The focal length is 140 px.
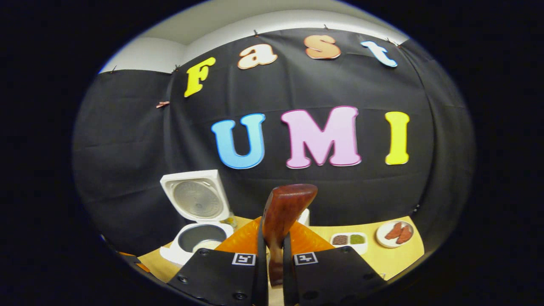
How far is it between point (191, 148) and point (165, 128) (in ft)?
1.086

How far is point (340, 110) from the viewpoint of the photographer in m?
0.552

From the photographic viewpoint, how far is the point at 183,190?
396 millimetres

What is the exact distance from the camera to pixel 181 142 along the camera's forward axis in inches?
33.94

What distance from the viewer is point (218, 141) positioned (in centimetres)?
75.8

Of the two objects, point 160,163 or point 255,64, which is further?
point 160,163

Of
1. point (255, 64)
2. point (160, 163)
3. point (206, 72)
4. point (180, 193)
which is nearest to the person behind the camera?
point (180, 193)

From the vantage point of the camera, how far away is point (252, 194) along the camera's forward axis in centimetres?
76.1

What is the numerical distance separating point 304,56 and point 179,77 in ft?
3.365

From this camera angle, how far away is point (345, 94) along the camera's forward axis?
1.726 ft

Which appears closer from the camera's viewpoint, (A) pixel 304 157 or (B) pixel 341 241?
(B) pixel 341 241

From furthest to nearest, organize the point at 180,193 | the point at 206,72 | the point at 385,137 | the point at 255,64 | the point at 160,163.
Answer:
the point at 160,163, the point at 206,72, the point at 255,64, the point at 385,137, the point at 180,193

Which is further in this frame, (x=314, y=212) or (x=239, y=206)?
(x=239, y=206)

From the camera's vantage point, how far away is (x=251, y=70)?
62.2 centimetres

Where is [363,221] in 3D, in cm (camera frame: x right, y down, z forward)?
(54.5, 43.3, 59.1)

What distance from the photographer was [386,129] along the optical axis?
492 mm

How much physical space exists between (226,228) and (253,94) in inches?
28.59

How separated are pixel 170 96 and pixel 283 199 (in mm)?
1277

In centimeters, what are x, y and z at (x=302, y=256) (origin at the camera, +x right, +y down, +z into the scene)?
(2.0, 7.2, 6.3)

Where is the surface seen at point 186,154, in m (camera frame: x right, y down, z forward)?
(-0.631, -0.021, 0.867)

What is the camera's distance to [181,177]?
371mm

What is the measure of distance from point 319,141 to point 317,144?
0.019 m

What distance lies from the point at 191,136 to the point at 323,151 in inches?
33.08
